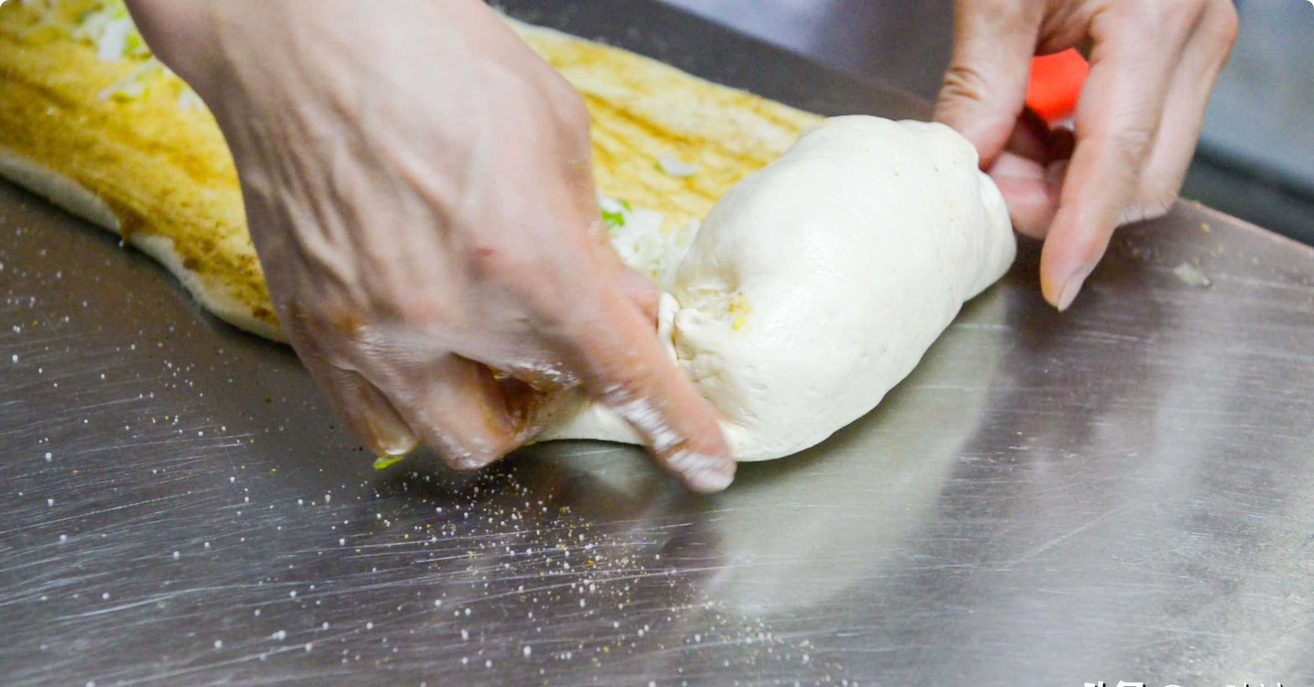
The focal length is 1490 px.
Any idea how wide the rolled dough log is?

It's about 8.1 cm across.

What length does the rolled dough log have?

Best guess, 16.5 cm.

